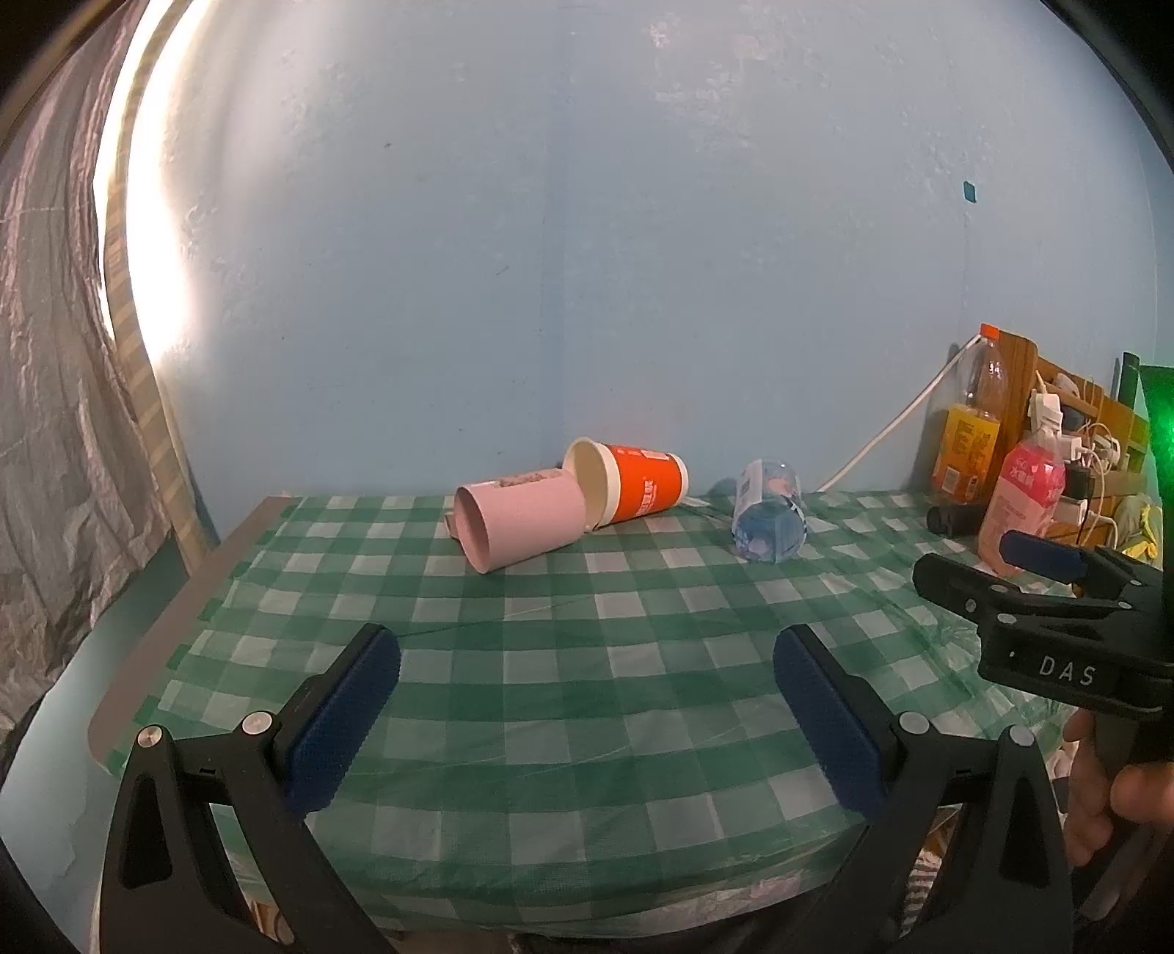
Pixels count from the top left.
> With respect to the orange paper cup at [621, 481], what is the relative position of the green checked cloth at [585, 753] along the camera's left/right, up/down and forward/back axes? Report lengths in centimetres. Roughly is fine.
Left by 3cm, down by 15cm and back by 19cm
> Taking the pink cup at [527, 514] as the reference, is the green checked cloth at [585, 753] closer or farther from the camera's point of view?
Closer
> I'm curious, is the pink cup at [527, 514] wider than 11cm? Return a boolean.
False
> Which direction on screen, down or up, brings the pink cup at [527, 514] to the green checked cloth at [585, 753]?
Down
